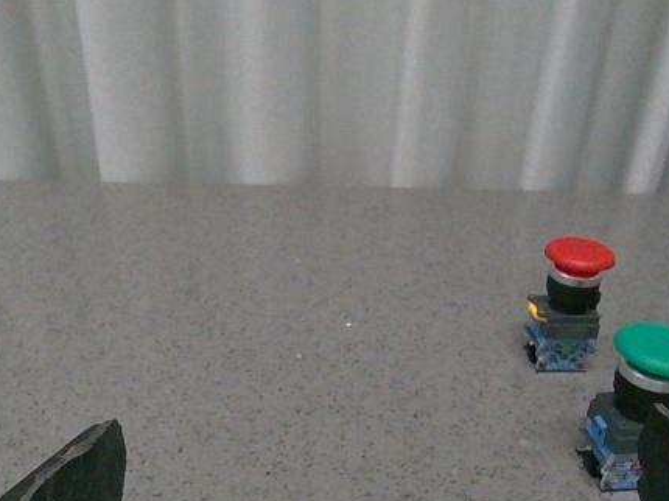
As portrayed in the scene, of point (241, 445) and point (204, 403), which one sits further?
point (204, 403)

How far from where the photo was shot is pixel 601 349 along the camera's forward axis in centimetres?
40.7

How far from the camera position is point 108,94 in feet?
2.11

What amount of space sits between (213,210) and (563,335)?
0.37 metres

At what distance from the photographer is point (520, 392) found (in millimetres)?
361

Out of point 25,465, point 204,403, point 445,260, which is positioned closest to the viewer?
point 25,465

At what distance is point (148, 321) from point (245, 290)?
0.08 m

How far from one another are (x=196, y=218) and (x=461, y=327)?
29.0 centimetres

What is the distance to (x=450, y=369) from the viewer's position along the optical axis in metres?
0.38

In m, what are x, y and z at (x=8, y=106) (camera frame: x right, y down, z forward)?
(-0.345, -0.152, 0.657)

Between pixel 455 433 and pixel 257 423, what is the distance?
0.11 metres

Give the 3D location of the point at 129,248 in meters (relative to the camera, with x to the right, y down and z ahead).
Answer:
(-0.176, -0.002, 0.531)

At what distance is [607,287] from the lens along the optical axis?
1.602 ft

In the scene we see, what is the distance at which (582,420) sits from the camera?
34.1 centimetres

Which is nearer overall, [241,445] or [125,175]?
[241,445]

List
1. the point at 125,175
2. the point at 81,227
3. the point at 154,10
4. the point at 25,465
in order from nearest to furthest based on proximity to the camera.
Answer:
the point at 25,465 < the point at 81,227 < the point at 154,10 < the point at 125,175

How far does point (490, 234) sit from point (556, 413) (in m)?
0.26

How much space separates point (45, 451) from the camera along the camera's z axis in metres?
0.30

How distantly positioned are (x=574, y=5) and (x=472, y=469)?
1.625 feet

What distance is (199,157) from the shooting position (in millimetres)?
697

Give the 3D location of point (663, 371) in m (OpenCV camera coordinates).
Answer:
(0.142, 0.052, 0.267)

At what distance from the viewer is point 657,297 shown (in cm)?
47.5
